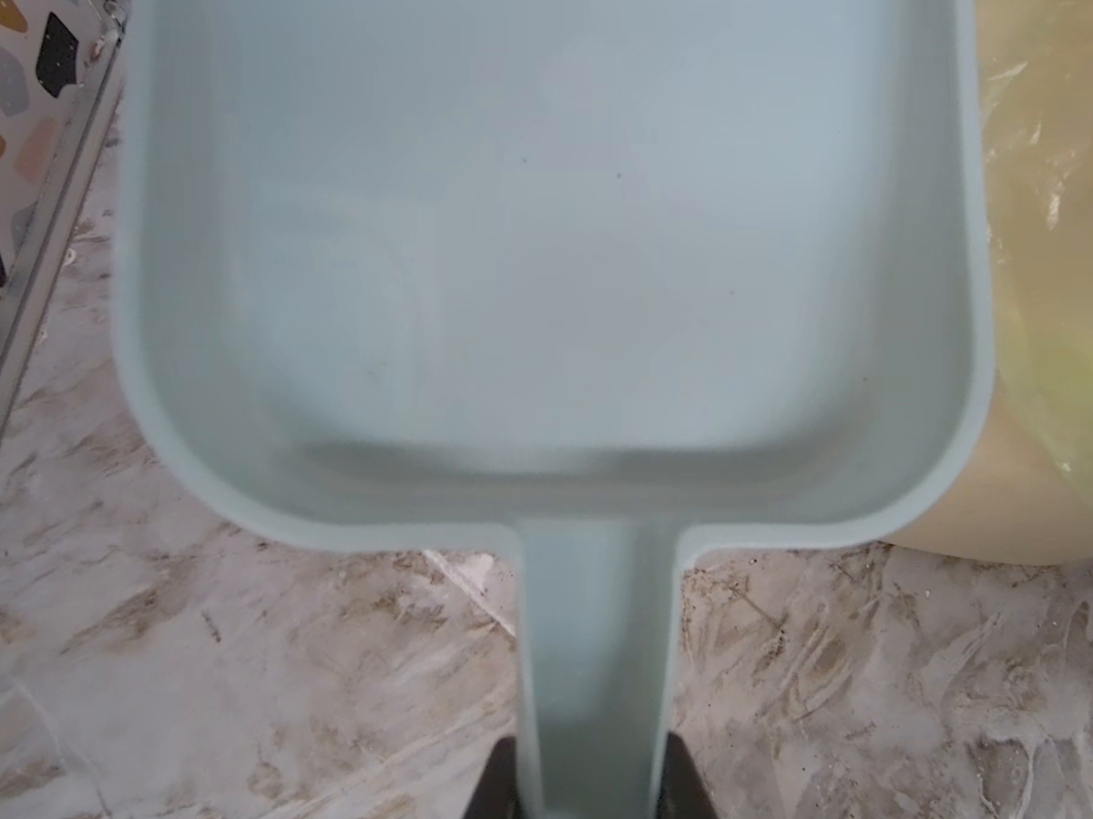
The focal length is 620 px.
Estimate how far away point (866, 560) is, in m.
0.356
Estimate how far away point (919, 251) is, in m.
0.104
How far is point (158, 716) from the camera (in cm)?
29.1
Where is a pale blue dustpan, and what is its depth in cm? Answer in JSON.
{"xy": [552, 233], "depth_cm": 10.8}
